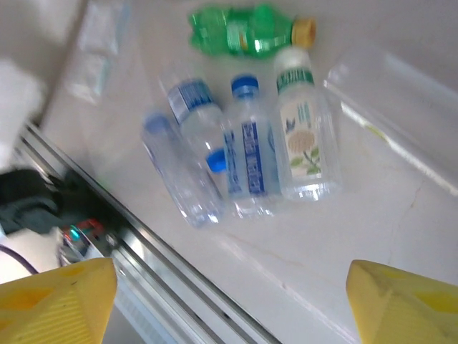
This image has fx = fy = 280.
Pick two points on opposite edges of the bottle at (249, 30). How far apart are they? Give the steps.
Physical size ≈ 15.0 cm
Endpoints: (193, 32), (315, 29)
Apparent size = √((315 − 193)² + (32 − 29)²) = 122 px
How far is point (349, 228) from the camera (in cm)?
28.6
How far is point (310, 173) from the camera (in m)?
0.251
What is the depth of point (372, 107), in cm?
24.8
